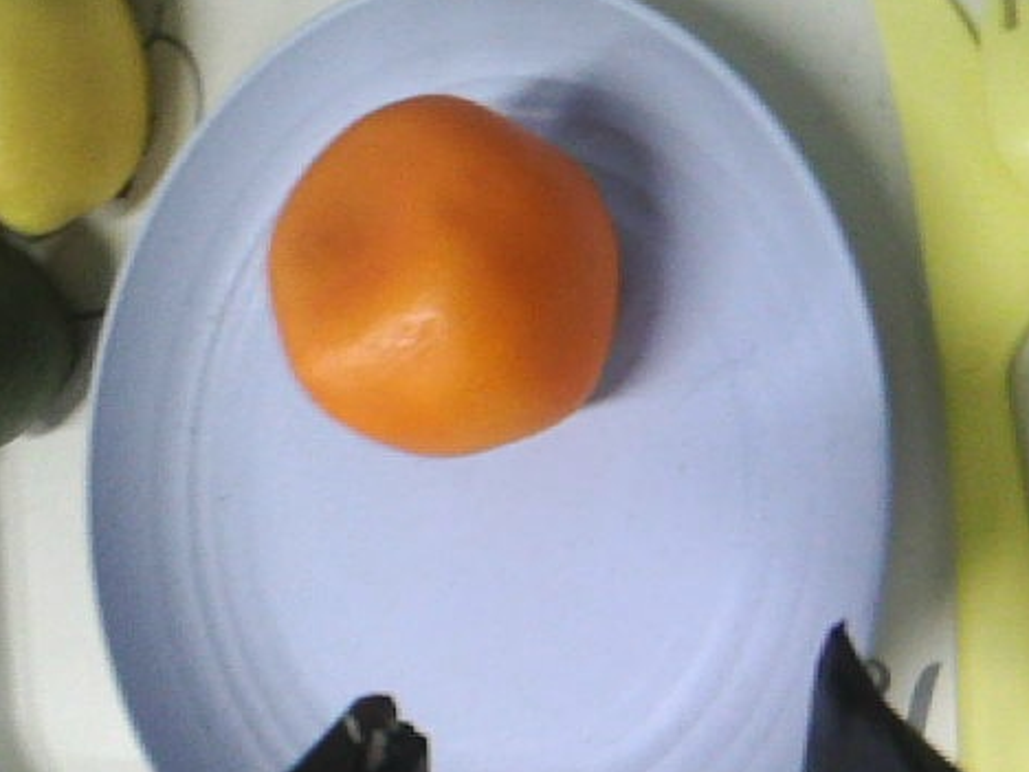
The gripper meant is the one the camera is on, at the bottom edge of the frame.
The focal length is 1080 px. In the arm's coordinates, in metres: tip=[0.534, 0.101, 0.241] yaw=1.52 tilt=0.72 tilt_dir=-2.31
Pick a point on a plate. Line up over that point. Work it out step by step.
Plate: at (596, 601)
Spot straight below the gripper: (938, 667)
Gap right in the image ≈ -0.075 m
Gap up in the image ≈ 0.011 m
Image right, in the arm's axes = (cos(yaw), sin(yaw)) = (cos(1.52), sin(1.52)) = (0.051, 0.999)
Image up, in the arm's axes = (-sin(yaw), cos(yaw)) = (-0.999, 0.051)
Move = gap right × image right + gap up × image up = -0.075 × (0.051, 0.999) + 0.011 × (-0.999, 0.051) = (-0.015, -0.074) m
Target = tip + move = (0.534, 0.101) + (-0.015, -0.074) = (0.519, 0.027) m
Distance to move = √((-0.015)² + (-0.074)²) = 0.076 m
Lined up before the move (within 0.02 m)? 0.076 ≥ 0.02, so no
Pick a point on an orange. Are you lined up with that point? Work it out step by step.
Orange: at (445, 256)
Spot straight below the gripper: (938, 667)
Gap right in the image ≈ -0.060 m
Gap up in the image ≈ 0.075 m
Image right, in the arm's axes = (cos(yaw), sin(yaw)) = (cos(1.52), sin(1.52)) = (0.051, 0.999)
Image up, in the arm's axes = (-sin(yaw), cos(yaw)) = (-0.999, 0.051)
Move = gap right × image right + gap up × image up = -0.060 × (0.051, 0.999) + 0.075 × (-0.999, 0.051) = (-0.078, -0.056) m
Target = tip + move = (0.534, 0.101) + (-0.078, -0.056) = (0.456, 0.045) m
Distance to move = √((-0.078)² + (-0.056)²) = 0.096 m
Lined up (within 0.02 m)? 0.096 ≥ 0.02, so no
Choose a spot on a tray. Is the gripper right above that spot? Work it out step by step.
Tray: at (62, 759)
Spot straight below the gripper: (938, 667)
Gap right in the image ≈ -0.282 m
Gap up in the image ≈ -0.041 m
Image right, in the arm's axes = (cos(yaw), sin(yaw)) = (cos(1.52), sin(1.52)) = (0.051, 0.999)
Image up, in the arm's axes = (-sin(yaw), cos(yaw)) = (-0.999, 0.051)
Move = gap right × image right + gap up × image up = -0.282 × (0.051, 0.999) + (-0.041) × (-0.999, 0.051) = (0.027, -0.284) m
Target = tip + move = (0.534, 0.101) + (0.027, -0.284) = (0.561, -0.183) m
Distance to move = √(0.027² + (-0.284)²) = 0.285 m
Lined up (within 0.02 m)? 0.285 ≥ 0.02, so no
